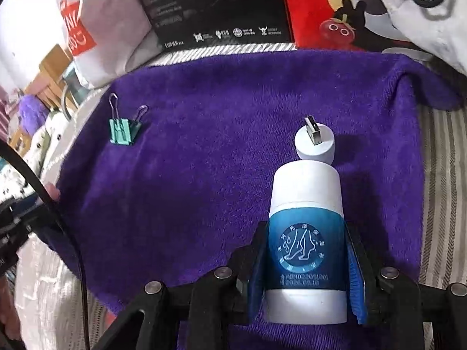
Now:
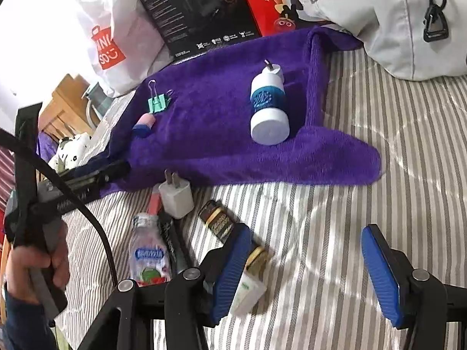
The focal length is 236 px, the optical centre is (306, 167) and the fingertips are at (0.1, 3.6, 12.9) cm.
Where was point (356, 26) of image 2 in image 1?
out of view
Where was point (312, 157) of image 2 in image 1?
out of view
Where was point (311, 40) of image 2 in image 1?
[396, 83]
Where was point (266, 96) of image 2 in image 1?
[317, 241]
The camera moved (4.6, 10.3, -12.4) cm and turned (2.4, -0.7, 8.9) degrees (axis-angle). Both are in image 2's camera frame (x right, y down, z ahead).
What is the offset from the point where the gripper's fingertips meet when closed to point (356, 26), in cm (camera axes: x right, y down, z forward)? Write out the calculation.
Match in image 1: out of view, so can't triangulate
Depth ~ 21.9 cm
Right of the camera ~ 5.4 cm
Down from the camera ~ -15.3 cm
Offset = (right, down, depth) - fingertips = (5.4, -15.3, 21.9) - (0.1, 3.6, 12.9) = (5.3, -18.9, 9.0) cm
If I closed now, would that point be between the fingertips? no
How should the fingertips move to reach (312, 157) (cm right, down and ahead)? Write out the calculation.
Match in image 1: out of view, so can't triangulate
Depth ~ 17.2 cm
Right of the camera = (x - centre x) * depth / focal length = (312 - 306) * 17.2 / 236 = 0.4 cm
Down from the camera = (y - centre y) * depth / focal length = (157 - 167) * 17.2 / 236 = -0.7 cm
Offset = (right, down, depth) - fingertips = (0.4, -0.7, 17.2) - (0.1, 3.6, 12.9) = (0.3, -4.3, 4.3) cm
If I closed now, would that point be between the fingertips? no
